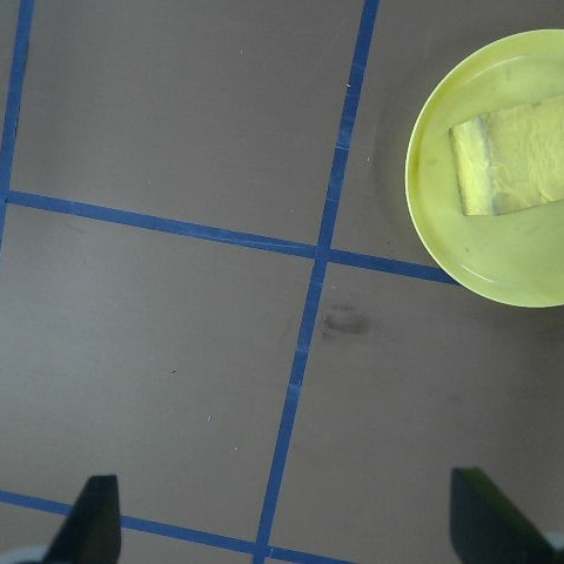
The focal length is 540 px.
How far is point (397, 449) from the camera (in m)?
0.412
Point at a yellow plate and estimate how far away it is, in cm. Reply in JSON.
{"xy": [544, 255], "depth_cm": 38.5}
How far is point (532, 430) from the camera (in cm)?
40.4
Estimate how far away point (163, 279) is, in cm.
40.6
